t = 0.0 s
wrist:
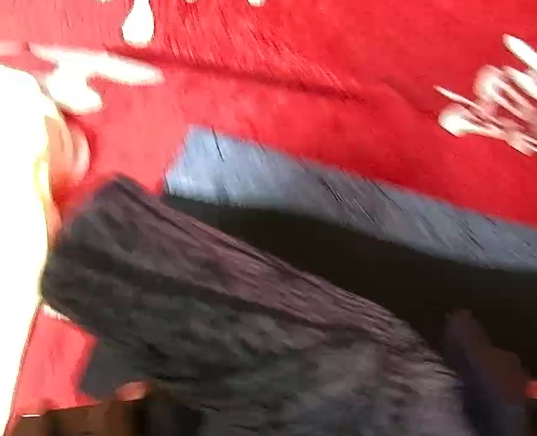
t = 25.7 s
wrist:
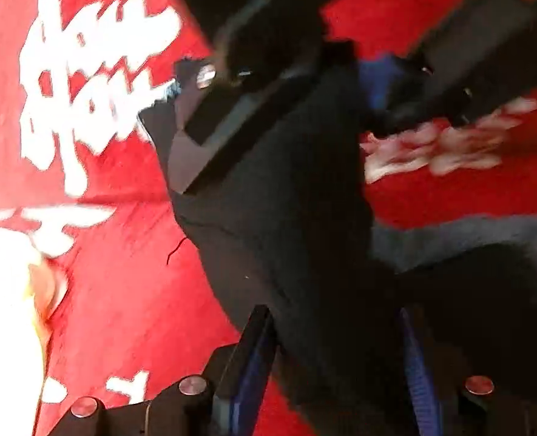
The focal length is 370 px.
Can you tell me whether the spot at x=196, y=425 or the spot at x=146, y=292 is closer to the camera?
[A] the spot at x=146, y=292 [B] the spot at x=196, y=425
B
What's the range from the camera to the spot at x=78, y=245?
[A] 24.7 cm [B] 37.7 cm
B
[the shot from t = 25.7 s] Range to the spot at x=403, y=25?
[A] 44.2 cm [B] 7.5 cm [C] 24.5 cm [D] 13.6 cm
C
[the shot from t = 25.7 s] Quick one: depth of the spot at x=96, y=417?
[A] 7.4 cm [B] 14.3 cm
A
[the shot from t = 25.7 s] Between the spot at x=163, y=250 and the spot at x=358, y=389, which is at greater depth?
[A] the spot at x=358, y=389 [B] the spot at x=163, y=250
B
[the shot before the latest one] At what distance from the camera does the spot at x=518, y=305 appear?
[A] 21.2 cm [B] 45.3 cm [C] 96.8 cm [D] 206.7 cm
A
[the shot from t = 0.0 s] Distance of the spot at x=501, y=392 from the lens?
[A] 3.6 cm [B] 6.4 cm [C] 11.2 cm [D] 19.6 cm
B
